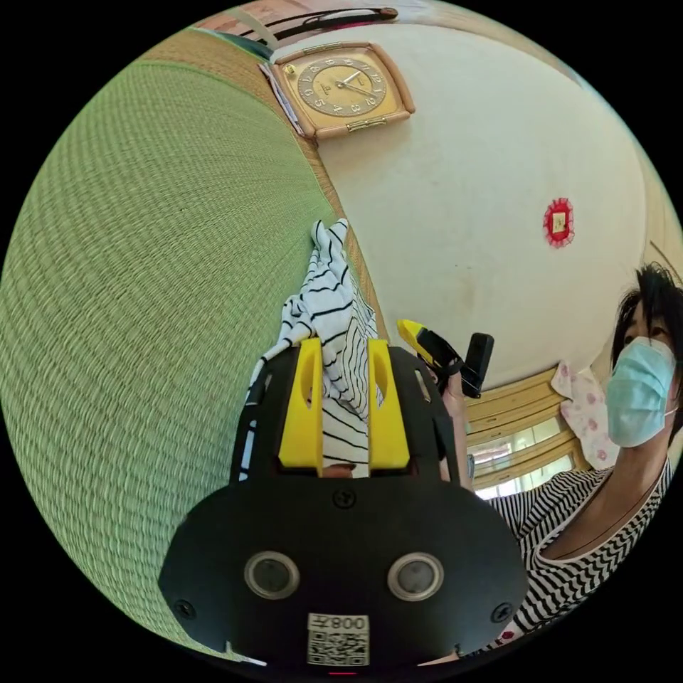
What is the distance between the surface at x=362, y=499 and the surface at x=313, y=508, measured point to point? 0.014m
Can you tell how far the surface at x=324, y=489 is from the camera? 0.049m
Is distance camera to the surface at x=362, y=499 smaller than 0.02m? (Y/N) N
What's the depth to the surface at x=313, y=508? 0.045m
depth from camera for the surface at x=329, y=516 0.043m
So how far away from us is the surface at x=327, y=499 in this picture? 0.047m
